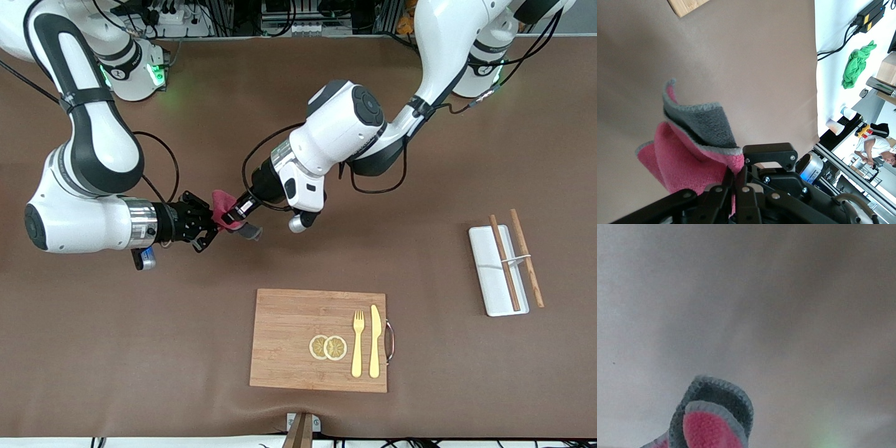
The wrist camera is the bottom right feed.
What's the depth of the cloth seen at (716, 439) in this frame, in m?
0.194 metres
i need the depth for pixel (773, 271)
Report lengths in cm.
35.2 centimetres
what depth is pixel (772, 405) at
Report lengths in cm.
50.9 centimetres
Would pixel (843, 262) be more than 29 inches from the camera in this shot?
no
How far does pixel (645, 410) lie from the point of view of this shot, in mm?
497 millimetres
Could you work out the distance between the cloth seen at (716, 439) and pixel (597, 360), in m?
0.276 metres
